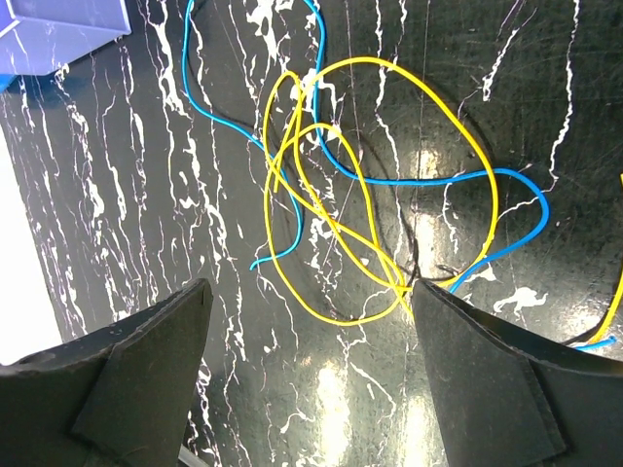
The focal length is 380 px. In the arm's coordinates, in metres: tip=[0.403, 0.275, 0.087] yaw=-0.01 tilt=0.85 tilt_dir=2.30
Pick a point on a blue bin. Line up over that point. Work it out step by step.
Blue bin: pixel (46, 34)
Going straight down, the gripper lands at: (377, 252)
Gap right in the picture ≈ -0.245 m
Gap up in the picture ≈ 0.126 m
Picture right, in the arm's axes = (cos(yaw), sin(yaw)) = (cos(-0.01), sin(-0.01)) = (1.000, -0.010)
Picture up, in the arm's axes = (-sin(yaw), cos(yaw)) = (0.010, 1.000)
Move = gap right · picture right + gap up · picture up = -0.245 · (1.000, -0.010) + 0.126 · (0.010, 1.000) = (-0.244, 0.128) m
Goal = tip + move = (0.403, 0.275) + (-0.244, 0.128) = (0.159, 0.403) m
Length of the move = √((-0.244)² + 0.128²) = 0.276 m
Lined up before moving (within 0.02 m)? 0.276 ≥ 0.02, so no
